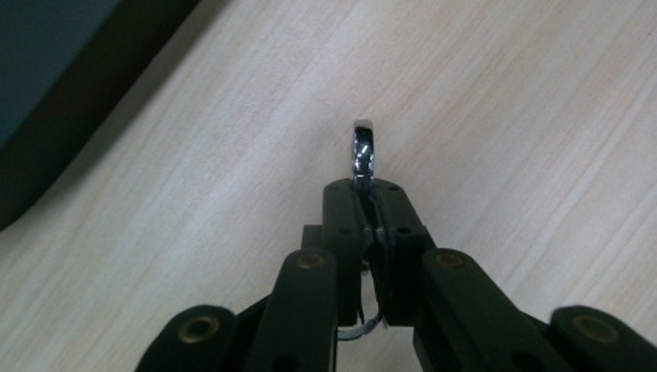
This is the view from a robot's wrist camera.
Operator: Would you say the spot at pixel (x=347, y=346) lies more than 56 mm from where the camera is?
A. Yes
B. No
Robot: A. Yes
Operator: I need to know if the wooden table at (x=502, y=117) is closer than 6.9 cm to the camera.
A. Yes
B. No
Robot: B. No
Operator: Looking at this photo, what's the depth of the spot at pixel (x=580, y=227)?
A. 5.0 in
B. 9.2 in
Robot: A. 5.0 in
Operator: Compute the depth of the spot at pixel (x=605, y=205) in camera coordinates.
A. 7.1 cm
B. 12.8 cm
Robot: B. 12.8 cm
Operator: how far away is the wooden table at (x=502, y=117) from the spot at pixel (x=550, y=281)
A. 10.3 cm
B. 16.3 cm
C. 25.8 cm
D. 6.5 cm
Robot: D. 6.5 cm
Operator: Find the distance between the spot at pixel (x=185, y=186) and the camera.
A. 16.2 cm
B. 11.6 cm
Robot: B. 11.6 cm
